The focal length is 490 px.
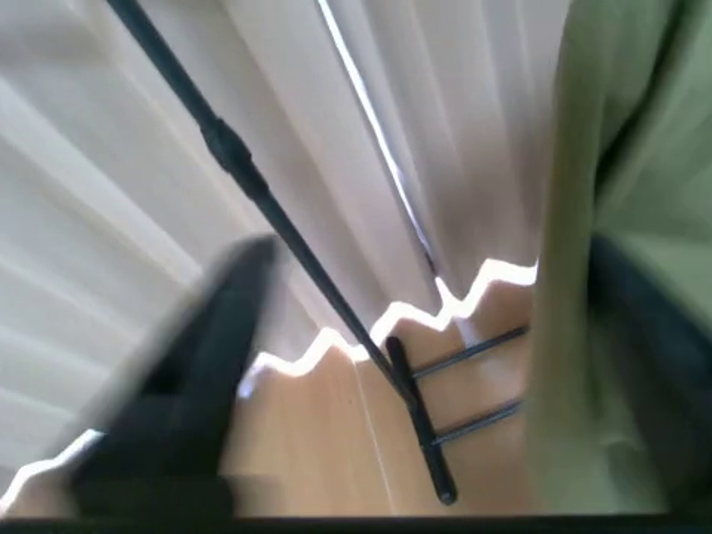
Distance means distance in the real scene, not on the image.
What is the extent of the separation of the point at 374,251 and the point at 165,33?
22.91 inches

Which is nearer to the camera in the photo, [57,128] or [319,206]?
[57,128]

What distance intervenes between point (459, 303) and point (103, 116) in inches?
34.02

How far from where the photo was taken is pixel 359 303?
1.138m

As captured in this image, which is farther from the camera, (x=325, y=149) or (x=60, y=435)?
(x=60, y=435)

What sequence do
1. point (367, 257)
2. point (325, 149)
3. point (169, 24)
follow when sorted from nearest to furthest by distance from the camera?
point (169, 24) → point (325, 149) → point (367, 257)

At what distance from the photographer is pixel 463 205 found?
0.962 metres

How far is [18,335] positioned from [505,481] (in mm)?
980

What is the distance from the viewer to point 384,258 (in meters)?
1.059

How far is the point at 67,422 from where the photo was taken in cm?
120.1

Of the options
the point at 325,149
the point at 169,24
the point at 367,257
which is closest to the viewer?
the point at 169,24

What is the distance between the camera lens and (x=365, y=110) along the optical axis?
0.735 m

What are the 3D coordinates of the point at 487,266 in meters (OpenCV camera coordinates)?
(0.326, -0.004, 1.183)

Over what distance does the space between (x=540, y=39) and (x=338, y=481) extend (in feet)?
3.178

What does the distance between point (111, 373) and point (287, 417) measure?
1.350 ft

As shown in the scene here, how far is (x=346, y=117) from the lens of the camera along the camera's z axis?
2.448 ft

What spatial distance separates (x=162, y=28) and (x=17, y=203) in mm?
349

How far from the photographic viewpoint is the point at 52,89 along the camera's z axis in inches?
23.64

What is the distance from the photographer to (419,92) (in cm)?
73.4

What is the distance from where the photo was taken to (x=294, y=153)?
795mm

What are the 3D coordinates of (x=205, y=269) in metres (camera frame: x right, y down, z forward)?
(-0.277, 0.003, 0.912)

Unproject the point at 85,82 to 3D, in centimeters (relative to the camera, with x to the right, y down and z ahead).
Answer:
(-32.9, -22.6, 60.8)

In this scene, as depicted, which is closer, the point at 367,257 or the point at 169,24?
the point at 169,24
